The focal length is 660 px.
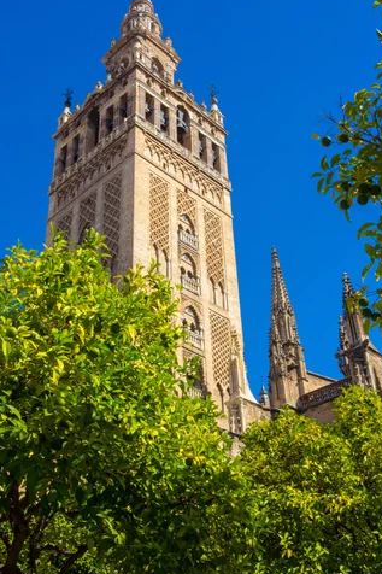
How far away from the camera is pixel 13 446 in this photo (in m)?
6.95

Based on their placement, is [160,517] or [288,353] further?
[288,353]

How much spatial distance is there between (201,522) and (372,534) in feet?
16.5

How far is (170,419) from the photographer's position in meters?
9.02

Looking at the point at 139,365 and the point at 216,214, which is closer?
the point at 139,365

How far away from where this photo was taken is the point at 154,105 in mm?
36386

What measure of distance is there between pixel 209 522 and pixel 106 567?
5445mm

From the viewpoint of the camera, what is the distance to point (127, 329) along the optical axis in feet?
28.7

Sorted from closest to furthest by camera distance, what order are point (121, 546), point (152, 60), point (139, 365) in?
point (121, 546) → point (139, 365) → point (152, 60)

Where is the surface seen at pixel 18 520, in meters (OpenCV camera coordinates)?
(-2.32, 3.13, 8.83)

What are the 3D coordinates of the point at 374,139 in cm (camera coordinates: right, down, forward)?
(161, -130, 581)

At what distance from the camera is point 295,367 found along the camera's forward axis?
3368 cm

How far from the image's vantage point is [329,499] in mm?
12470

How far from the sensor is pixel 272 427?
15.4m

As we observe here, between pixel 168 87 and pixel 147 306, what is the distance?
97.4 ft

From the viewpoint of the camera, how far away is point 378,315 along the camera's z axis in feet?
17.0

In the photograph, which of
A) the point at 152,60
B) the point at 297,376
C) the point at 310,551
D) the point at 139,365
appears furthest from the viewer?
the point at 152,60

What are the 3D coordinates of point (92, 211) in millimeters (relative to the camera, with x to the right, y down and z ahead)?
(-5143, -3921, 33990)

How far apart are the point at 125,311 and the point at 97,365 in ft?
4.31

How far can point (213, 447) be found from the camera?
30.9ft

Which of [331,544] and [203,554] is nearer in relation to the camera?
[203,554]

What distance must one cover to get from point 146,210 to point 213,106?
1470 cm

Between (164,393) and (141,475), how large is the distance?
4.31ft
